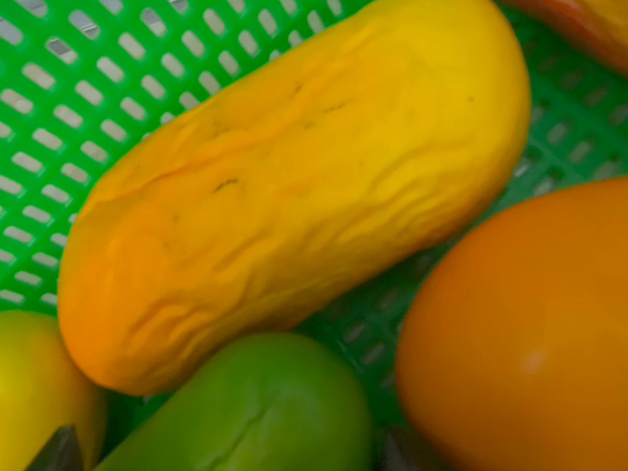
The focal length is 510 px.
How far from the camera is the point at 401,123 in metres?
0.094

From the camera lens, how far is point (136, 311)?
9.8cm

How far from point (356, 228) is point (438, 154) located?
0.019 meters

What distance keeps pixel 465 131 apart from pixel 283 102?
0.034 meters

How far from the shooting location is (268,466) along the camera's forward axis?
0.080 meters

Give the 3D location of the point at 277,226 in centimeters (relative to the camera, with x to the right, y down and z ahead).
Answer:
(-0.7, -0.2, 9.4)

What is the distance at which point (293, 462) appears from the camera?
0.268ft

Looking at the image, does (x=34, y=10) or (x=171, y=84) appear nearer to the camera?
(x=34, y=10)

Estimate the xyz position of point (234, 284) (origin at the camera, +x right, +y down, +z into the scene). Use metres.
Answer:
(-0.016, 0.008, 0.096)

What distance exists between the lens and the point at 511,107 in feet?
0.324

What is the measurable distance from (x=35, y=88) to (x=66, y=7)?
1.7cm

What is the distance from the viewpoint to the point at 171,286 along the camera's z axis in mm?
96

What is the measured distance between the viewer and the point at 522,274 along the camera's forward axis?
0.084m

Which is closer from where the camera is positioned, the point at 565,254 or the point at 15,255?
the point at 565,254

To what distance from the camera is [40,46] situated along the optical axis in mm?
91

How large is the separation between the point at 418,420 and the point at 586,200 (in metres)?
0.044

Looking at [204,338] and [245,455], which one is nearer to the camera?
[245,455]

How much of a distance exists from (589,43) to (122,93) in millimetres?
98

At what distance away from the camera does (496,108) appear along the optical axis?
0.097m

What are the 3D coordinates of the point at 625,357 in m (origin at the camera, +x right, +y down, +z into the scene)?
(0.039, 0.014, 0.074)

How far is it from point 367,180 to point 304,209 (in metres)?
0.012
